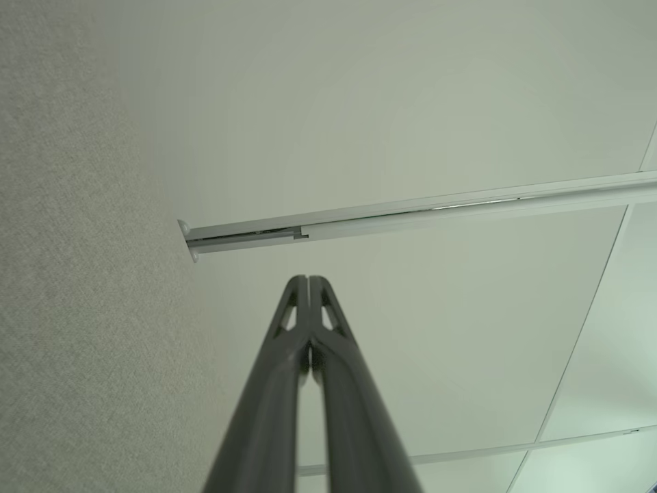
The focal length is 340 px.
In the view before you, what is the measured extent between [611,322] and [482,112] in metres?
0.789

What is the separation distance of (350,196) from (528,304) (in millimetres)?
611

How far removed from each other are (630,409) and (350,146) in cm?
136.4

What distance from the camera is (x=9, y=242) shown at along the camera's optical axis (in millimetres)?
158

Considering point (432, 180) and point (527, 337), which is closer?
point (432, 180)

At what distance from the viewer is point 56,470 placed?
0.525 ft

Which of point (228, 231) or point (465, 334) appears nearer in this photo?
point (228, 231)

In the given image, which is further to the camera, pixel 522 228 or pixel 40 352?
pixel 522 228

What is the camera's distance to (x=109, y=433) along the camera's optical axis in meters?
0.204

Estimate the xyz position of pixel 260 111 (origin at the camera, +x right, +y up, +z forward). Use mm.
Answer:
(-129, 257, 641)

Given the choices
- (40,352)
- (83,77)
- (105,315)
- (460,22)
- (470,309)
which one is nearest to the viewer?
(40,352)

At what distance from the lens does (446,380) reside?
3.447 feet

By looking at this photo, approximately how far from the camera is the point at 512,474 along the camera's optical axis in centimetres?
132.0

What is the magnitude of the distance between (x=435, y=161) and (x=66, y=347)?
2.328ft

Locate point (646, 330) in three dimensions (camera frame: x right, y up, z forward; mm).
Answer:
(944, -248, 968)

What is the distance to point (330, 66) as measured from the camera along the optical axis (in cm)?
61.9

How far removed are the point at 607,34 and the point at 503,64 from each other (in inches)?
8.38

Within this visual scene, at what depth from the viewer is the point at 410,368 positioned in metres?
1.010

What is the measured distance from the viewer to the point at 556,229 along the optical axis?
2.727ft

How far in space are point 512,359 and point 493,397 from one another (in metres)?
0.179

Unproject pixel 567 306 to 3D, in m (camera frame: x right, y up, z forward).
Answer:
(0.684, -0.172, 0.953)

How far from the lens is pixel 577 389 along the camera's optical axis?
108.0 cm

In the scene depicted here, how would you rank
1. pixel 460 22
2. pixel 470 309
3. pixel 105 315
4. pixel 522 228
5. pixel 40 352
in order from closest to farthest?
pixel 40 352, pixel 105 315, pixel 460 22, pixel 522 228, pixel 470 309
